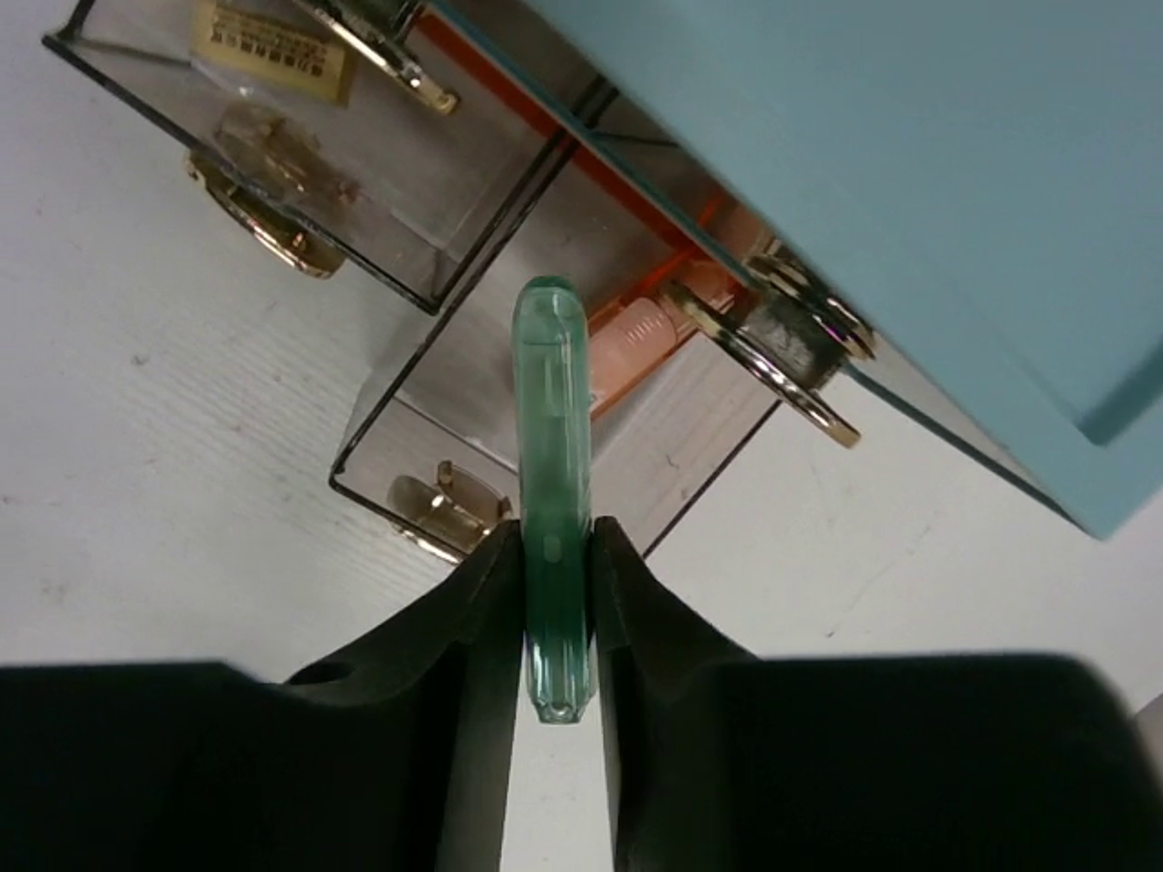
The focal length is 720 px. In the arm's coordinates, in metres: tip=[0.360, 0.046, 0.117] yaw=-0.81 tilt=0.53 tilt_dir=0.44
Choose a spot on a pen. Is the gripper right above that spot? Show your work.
Pen: at (549, 493)
Going straight down, the gripper lands at: (560, 534)
Error right in the image ~ -0.004 m
Error up in the image ~ 0.016 m
Image right, in the arm's axes = (cos(yaw), sin(yaw)) = (cos(-0.81), sin(-0.81)) = (0.689, -0.724)
Image up, in the arm's axes = (-sin(yaw), cos(yaw)) = (0.724, 0.689)
Move = error right * image right + error up * image up = -0.004 * (0.689, -0.724) + 0.016 * (0.724, 0.689) = (0.009, 0.014) m
Target = tip + move = (0.360, 0.046) + (0.009, 0.014) = (0.369, 0.060) m
Length of the move = sqrt(0.009**2 + 0.014**2) = 0.017 m
Lined up (within 0.02 m)? 0.017 < 0.02, so yes
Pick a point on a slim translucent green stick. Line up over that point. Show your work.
Slim translucent green stick: at (549, 456)
Going straight down, the gripper lands at: (560, 534)
Error right in the image ~ -0.003 m
Error up in the image ~ 0.023 m
Image right, in the arm's axes = (cos(yaw), sin(yaw)) = (cos(-0.81), sin(-0.81)) = (0.689, -0.724)
Image up, in the arm's axes = (-sin(yaw), cos(yaw)) = (0.724, 0.689)
Move = error right * image right + error up * image up = -0.003 * (0.689, -0.724) + 0.023 * (0.724, 0.689) = (0.015, 0.018) m
Target = tip + move = (0.360, 0.046) + (0.015, 0.018) = (0.375, 0.064) m
Length of the move = sqrt(0.015**2 + 0.018**2) = 0.023 m
Lined up before moving (within 0.02 m)? 0.023 >= 0.02, so no
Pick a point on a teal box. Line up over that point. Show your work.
Teal box: at (909, 164)
Going straight down, the gripper lands at: (560, 534)
Error right in the image ~ 0.030 m
Error up in the image ~ 0.072 m
Image right, in the arm's axes = (cos(yaw), sin(yaw)) = (cos(-0.81), sin(-0.81)) = (0.689, -0.724)
Image up, in the arm's axes = (-sin(yaw), cos(yaw)) = (0.724, 0.689)
Move = error right * image right + error up * image up = 0.030 * (0.689, -0.724) + 0.072 * (0.724, 0.689) = (0.073, 0.028) m
Target = tip + move = (0.360, 0.046) + (0.073, 0.028) = (0.433, 0.074) m
Length of the move = sqrt(0.073**2 + 0.028**2) = 0.078 m
Lined up before moving (within 0.02 m)? 0.078 >= 0.02, so no
